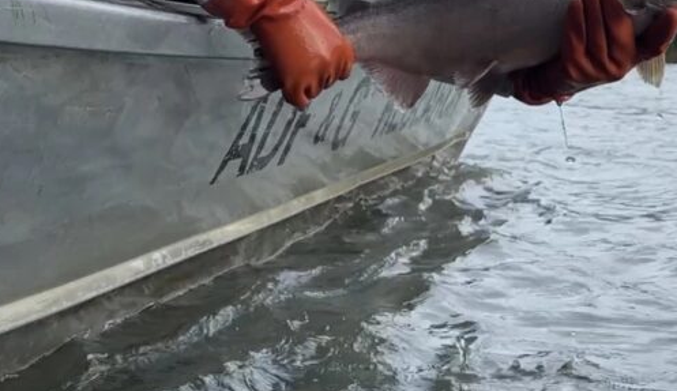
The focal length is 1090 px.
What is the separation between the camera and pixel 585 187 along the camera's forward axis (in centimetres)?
709

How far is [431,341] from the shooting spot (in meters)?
3.34

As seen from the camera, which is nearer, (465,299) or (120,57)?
(120,57)

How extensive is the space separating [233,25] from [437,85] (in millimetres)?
3525

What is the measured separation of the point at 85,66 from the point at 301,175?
1.84 meters

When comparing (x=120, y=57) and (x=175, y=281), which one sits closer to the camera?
(x=120, y=57)

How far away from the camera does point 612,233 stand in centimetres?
527

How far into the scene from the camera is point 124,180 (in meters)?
2.85

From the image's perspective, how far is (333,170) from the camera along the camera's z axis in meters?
4.67

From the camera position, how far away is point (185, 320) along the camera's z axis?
132 inches

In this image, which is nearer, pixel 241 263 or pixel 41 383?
pixel 41 383

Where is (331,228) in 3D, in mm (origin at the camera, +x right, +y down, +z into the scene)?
(-29, 148, 5000)

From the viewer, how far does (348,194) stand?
517cm

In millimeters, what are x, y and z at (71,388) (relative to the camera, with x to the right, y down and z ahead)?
(-652, 472, 2748)

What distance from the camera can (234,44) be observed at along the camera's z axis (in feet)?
9.73

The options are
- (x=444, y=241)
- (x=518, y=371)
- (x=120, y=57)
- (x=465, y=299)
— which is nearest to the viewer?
(x=120, y=57)

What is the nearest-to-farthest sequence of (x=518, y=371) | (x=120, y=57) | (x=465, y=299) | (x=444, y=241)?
(x=120, y=57), (x=518, y=371), (x=465, y=299), (x=444, y=241)

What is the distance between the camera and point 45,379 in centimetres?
279

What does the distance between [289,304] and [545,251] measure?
1.61m

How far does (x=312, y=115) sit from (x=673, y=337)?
58.9 inches

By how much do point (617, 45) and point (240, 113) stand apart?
1.12 m

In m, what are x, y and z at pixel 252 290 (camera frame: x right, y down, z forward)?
(-0.29, 0.32, 3.75)

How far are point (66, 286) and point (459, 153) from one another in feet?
17.8
